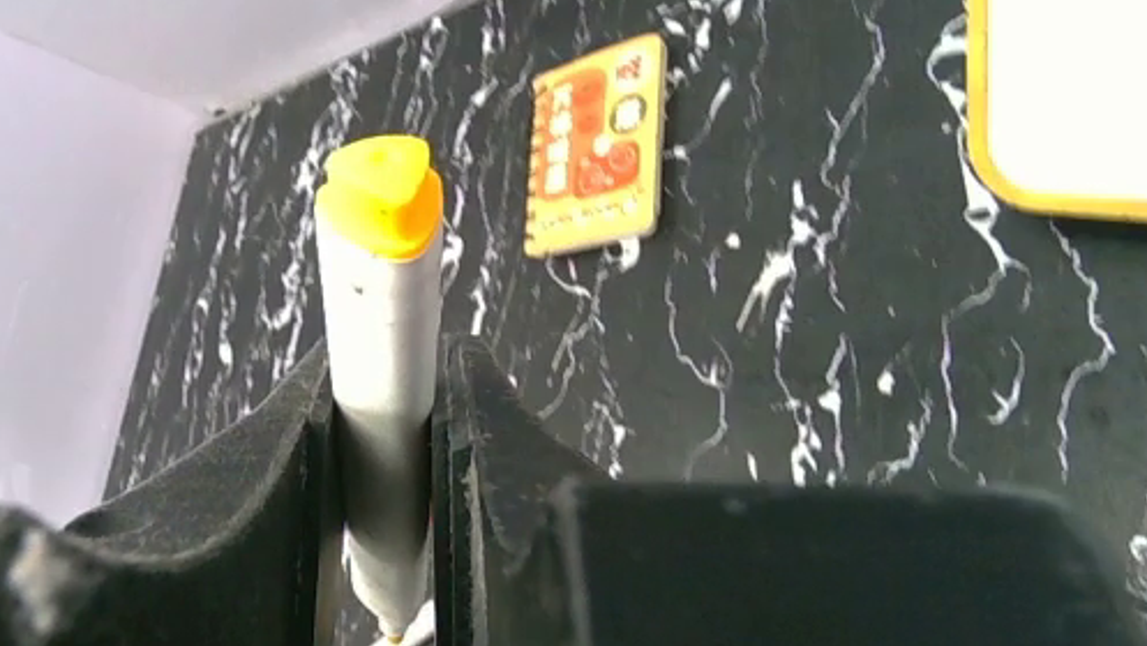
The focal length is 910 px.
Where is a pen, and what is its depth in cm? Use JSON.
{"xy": [381, 291], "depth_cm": 9.7}
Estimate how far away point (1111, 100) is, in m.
0.25
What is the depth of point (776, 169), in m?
0.38
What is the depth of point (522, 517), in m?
0.07
